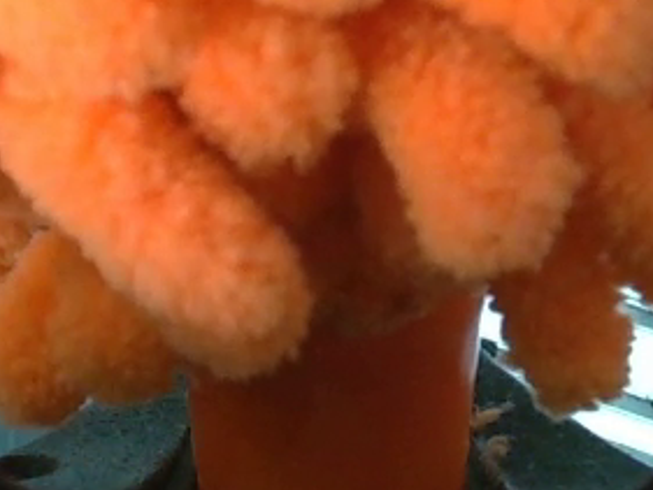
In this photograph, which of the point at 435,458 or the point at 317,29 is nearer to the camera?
the point at 317,29

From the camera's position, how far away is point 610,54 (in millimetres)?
53

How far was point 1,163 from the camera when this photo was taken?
0.06 meters

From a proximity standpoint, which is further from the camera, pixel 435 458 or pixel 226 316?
pixel 435 458

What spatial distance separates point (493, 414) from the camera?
0.320ft

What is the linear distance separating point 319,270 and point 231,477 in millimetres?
25

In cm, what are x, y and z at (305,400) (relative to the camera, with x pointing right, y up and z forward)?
(-0.2, -1.2, 7.4)

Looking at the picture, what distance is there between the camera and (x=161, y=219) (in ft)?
0.18

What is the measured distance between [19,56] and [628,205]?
40 millimetres

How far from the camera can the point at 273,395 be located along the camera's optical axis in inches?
2.93

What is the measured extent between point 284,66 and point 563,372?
3.3 centimetres

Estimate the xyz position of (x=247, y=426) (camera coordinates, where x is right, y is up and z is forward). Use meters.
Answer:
(-0.006, -0.015, 0.077)

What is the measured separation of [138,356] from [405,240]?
2.0 cm

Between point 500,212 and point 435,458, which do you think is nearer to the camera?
point 500,212

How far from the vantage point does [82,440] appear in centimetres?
8.9

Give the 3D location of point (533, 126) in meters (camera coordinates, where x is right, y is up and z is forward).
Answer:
(0.013, 0.007, 0.056)

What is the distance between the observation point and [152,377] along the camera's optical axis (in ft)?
0.21

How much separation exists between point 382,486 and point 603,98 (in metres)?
0.04

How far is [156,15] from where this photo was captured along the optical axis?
0.167 ft

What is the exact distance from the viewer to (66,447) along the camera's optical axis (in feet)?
0.29

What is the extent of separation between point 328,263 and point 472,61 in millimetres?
18
